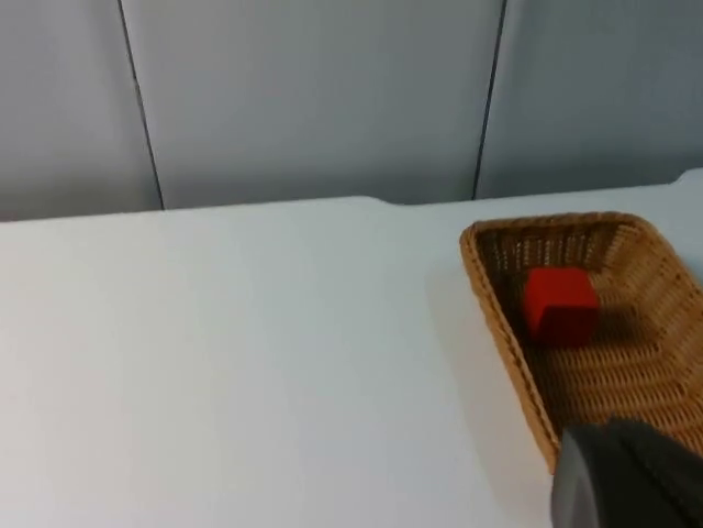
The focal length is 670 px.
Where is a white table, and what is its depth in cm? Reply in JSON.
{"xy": [219, 363], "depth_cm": 61.0}
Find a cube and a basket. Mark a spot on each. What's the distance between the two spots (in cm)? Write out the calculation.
Cube: at (560, 306), depth ≈ 58.4 cm
Basket: at (626, 380), depth ≈ 59.1 cm
Gap across the image ≈ 8.7 cm
Depth gap = 59.1 − 58.4 = 0.7 cm
Straight-line distance = √(gap across the image² + depth gap²) = √(8.7² + 0.7²) = 8.7 cm
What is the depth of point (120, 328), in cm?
64.6
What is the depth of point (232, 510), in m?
0.50
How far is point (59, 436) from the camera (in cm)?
54.8
